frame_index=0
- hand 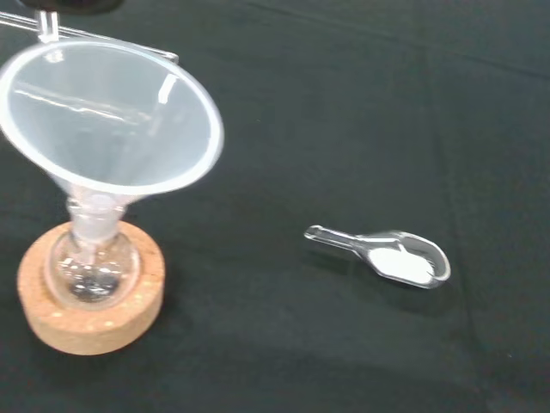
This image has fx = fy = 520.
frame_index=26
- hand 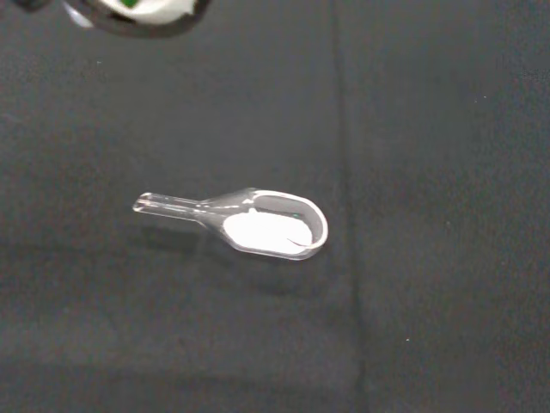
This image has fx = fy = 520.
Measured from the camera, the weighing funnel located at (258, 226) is 11.4 inches away.
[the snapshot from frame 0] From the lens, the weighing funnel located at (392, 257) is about 15.0 inches away.
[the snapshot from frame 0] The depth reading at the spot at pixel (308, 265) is 14.7 inches.
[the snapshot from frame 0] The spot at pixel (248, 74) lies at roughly 19.8 inches from the camera.
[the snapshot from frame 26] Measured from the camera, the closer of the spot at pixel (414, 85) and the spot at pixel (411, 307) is the spot at pixel (411, 307).
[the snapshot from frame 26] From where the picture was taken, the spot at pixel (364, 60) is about 16.0 inches away.
